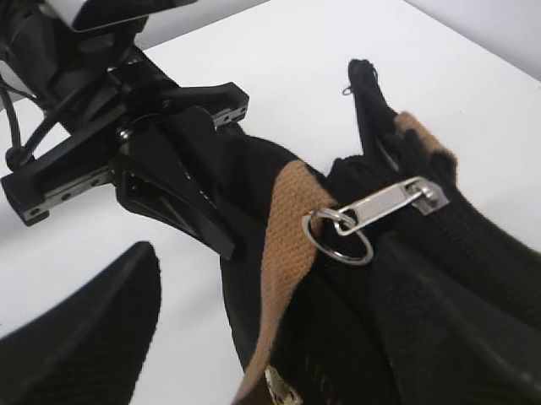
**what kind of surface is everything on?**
a plain white surface

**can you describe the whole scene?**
a black fabric item that looks like a bag, with tan trim, lies on a plain white surface, and a silver zipper pull with a ring sits near the middle of the view. a black mechanical gripper reaches in from the upper left, and blurry dark shapes fill the lower corners.

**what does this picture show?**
a close-up of a black fabric item, probably a bag, with tan trim and a silver zipper pull, next to a black mechanical gripper.

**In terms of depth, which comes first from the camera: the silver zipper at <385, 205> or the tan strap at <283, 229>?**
the silver zipper

